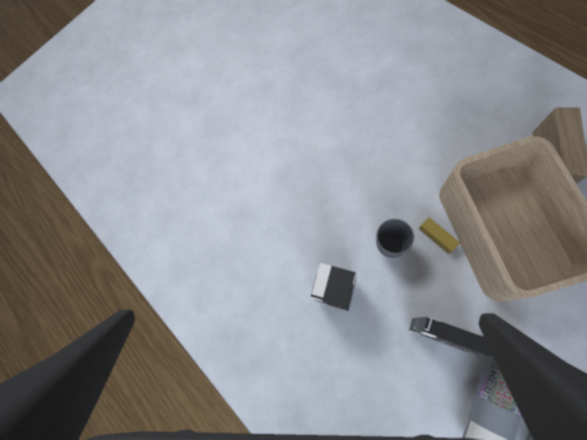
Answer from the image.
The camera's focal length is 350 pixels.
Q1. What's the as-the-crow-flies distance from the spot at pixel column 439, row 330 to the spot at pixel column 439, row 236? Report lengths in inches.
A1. 6 in

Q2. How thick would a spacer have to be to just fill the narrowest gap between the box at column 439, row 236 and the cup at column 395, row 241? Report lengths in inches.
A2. 1 in

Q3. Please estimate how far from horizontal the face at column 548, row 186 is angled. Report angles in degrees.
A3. 90°

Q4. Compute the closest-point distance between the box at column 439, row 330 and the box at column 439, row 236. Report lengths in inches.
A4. 4 in

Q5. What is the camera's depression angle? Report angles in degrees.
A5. 71°

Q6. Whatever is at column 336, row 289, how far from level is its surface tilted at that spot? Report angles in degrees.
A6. 0°

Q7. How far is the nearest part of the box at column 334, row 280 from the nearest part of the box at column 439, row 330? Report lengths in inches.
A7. 4 in

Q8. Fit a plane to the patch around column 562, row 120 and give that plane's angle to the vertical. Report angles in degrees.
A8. 89°

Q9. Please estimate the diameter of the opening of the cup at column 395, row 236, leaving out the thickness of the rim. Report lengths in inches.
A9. 2 in

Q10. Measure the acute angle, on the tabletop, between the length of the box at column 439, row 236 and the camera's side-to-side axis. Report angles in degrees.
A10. 46°

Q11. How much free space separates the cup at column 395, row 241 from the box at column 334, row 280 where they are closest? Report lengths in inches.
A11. 2 in

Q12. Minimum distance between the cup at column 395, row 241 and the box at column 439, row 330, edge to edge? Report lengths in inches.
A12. 3 in

